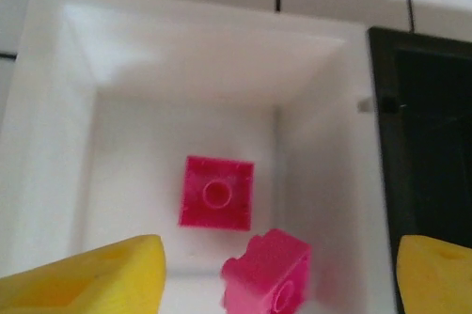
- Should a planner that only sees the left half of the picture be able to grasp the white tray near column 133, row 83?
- yes
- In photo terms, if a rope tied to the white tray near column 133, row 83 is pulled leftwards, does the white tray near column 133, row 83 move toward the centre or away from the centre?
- away from the centre
